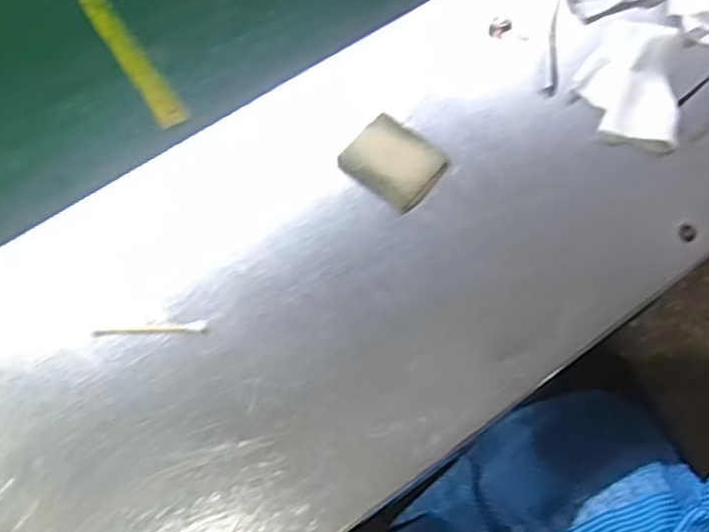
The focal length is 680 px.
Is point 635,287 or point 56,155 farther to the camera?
point 56,155

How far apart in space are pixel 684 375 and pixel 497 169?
837mm

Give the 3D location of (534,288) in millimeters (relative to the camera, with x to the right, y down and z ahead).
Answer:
(113, 14, 423)

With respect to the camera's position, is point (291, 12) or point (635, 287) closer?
point (635, 287)

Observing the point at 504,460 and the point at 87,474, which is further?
the point at 504,460

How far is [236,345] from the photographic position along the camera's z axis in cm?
41.2

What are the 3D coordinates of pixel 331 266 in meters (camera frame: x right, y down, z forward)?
(-0.014, 0.001, 0.430)

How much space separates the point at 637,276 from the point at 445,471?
0.740ft

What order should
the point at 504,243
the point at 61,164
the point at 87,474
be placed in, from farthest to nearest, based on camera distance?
the point at 61,164 > the point at 504,243 > the point at 87,474

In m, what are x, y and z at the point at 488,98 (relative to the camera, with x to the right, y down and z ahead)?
(0.094, -0.116, 0.472)

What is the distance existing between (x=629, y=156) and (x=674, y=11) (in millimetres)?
131

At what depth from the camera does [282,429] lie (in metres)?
0.396

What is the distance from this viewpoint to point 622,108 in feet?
1.491

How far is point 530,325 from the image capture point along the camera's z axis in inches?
16.20

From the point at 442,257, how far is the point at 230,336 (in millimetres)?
140

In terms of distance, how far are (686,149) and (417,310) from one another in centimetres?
21.6

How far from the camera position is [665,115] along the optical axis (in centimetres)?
45.1

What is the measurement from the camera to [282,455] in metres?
0.392

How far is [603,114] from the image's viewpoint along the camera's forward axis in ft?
1.507

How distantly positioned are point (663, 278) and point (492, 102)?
0.164 meters

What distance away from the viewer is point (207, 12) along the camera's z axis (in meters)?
0.534

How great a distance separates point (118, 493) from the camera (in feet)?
1.260

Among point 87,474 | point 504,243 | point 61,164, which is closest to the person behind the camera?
point 87,474
